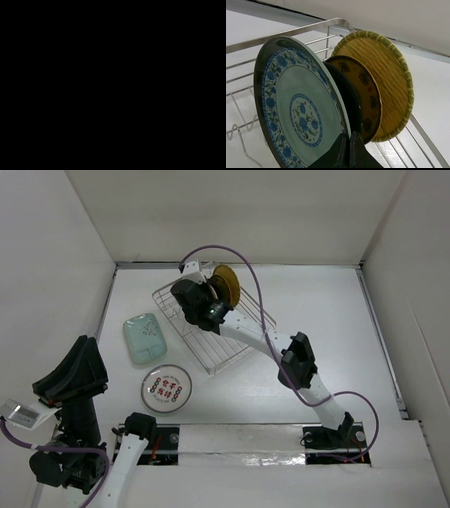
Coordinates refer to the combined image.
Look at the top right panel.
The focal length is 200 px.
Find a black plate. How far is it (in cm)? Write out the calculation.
Pixel: (350, 97)
Endpoints: (336, 67), (361, 133)
Apparent size = √((361 − 336)² + (133 − 67)²) = 71 px
True size ≈ 9.2 cm
Distance from the camera = focal length × true size / apparent size = 200 × 9.2 / 71 = 25.9 cm
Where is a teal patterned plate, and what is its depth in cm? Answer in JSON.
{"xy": [301, 116], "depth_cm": 19.4}
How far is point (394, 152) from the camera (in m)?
0.403
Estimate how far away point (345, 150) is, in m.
0.111
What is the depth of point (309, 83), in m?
0.174
